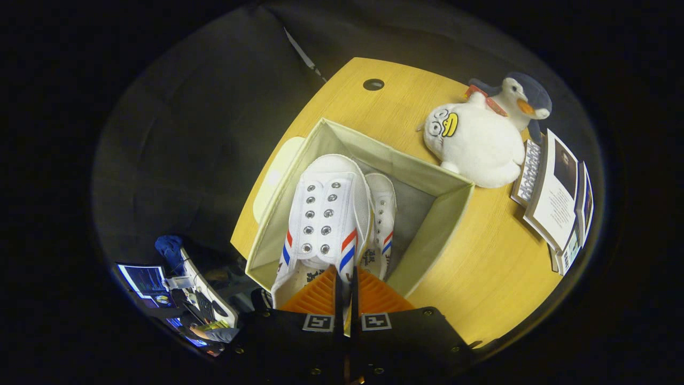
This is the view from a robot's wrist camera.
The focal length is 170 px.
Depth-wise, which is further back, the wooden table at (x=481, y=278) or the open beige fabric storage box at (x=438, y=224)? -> the wooden table
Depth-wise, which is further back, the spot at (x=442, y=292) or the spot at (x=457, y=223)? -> the spot at (x=442, y=292)
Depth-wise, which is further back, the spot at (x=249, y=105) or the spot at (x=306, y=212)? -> the spot at (x=249, y=105)
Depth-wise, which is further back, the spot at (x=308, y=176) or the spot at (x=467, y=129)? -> the spot at (x=467, y=129)
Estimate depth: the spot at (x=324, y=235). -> around 138 millimetres
